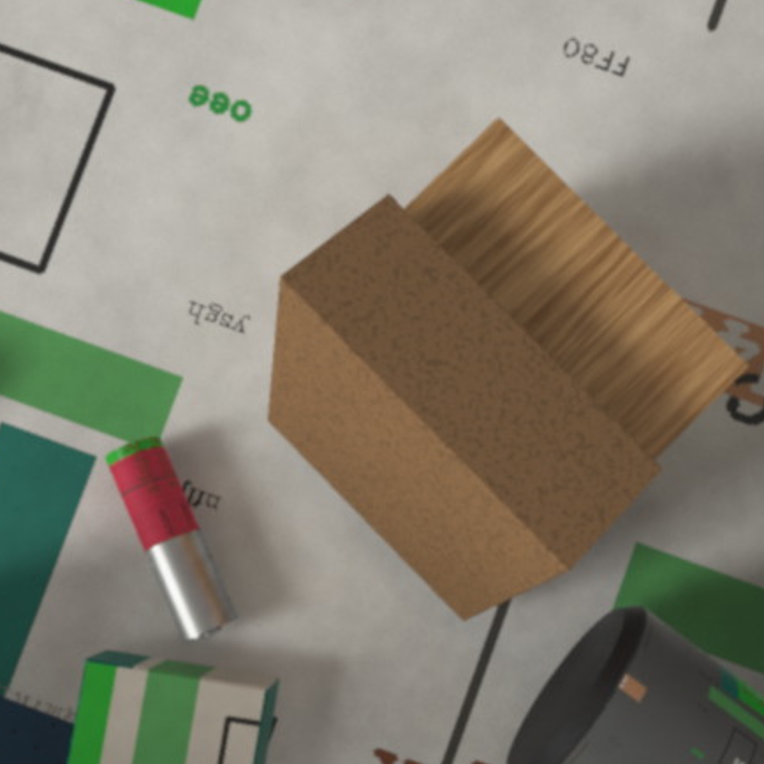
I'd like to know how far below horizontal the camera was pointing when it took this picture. 81 degrees
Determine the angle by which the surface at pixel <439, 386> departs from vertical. 70 degrees
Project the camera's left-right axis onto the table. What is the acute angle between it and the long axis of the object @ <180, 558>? 66 degrees
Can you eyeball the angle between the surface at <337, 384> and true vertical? 20 degrees
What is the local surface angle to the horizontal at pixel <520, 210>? 0 degrees
